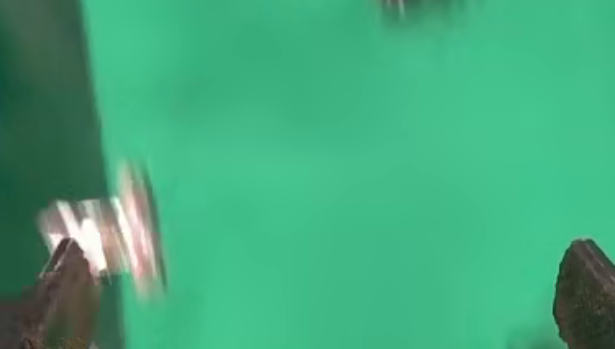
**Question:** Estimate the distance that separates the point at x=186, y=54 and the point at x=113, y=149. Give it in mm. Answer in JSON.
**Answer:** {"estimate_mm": 90}

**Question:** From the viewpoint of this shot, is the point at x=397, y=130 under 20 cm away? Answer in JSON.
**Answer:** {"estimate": false}

